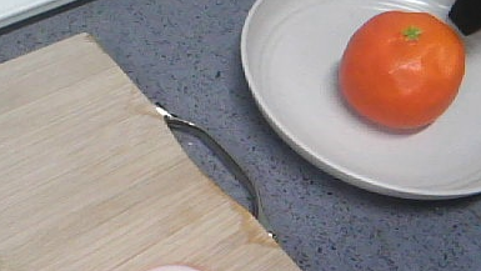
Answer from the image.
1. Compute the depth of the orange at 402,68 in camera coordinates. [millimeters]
353 mm
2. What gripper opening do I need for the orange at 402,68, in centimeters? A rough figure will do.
7 cm
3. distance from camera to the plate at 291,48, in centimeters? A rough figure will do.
41 cm
